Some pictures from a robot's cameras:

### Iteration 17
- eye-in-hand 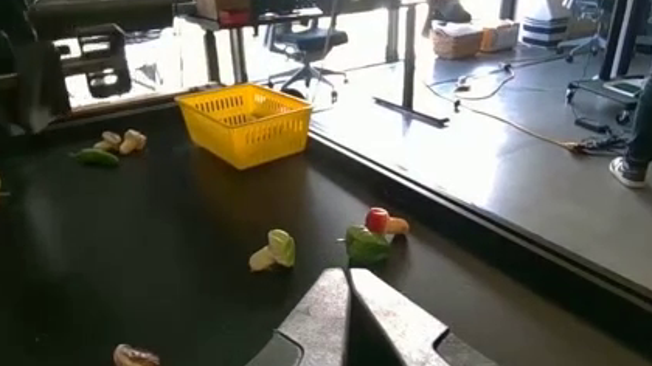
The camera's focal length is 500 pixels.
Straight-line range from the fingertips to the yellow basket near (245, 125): 444 mm.

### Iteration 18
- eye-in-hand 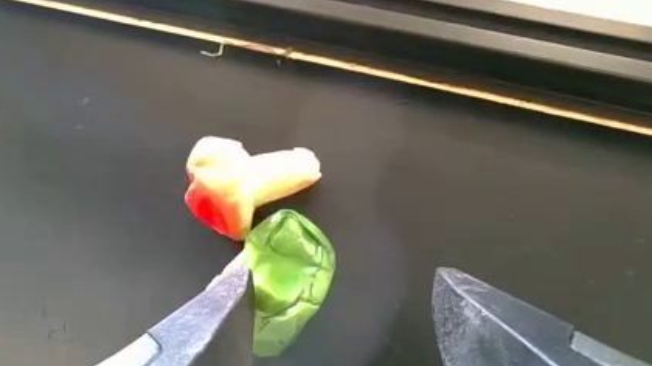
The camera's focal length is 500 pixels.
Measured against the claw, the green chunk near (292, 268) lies left.

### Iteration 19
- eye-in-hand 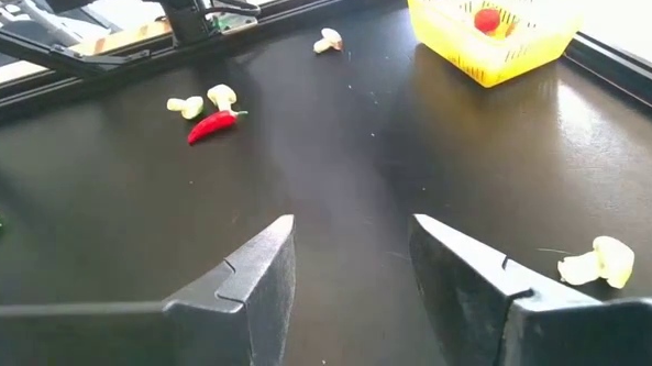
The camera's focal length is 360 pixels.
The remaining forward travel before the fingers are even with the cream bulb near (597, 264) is 77 mm.

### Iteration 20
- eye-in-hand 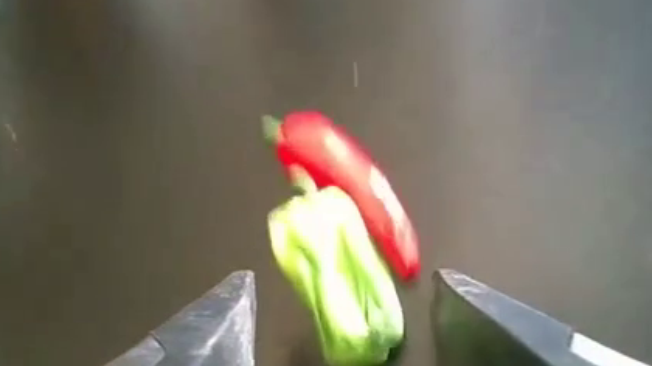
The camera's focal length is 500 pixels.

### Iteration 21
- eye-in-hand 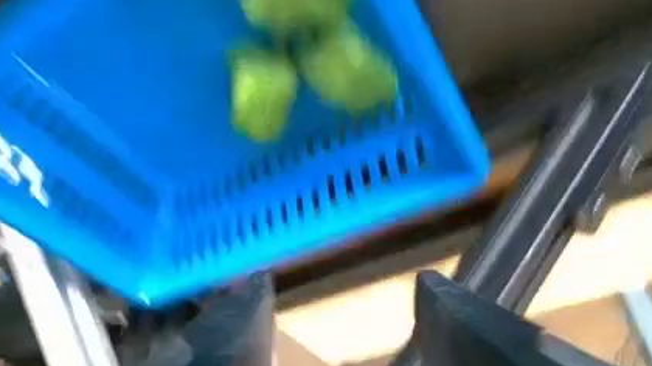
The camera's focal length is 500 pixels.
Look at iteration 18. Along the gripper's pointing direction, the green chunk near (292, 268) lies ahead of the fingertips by 17 mm.

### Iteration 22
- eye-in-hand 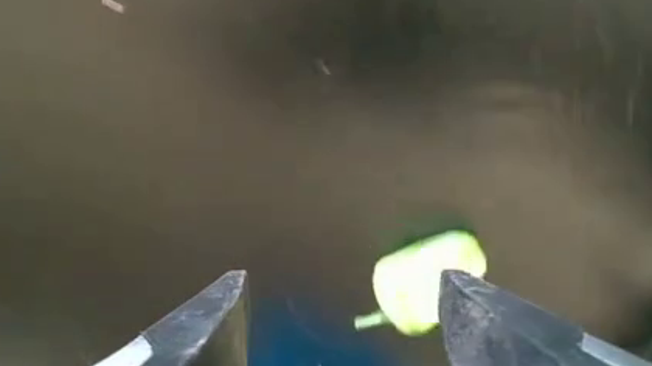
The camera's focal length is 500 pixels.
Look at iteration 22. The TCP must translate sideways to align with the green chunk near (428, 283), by 33 mm right.
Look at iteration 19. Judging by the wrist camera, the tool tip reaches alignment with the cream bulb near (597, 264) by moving down.
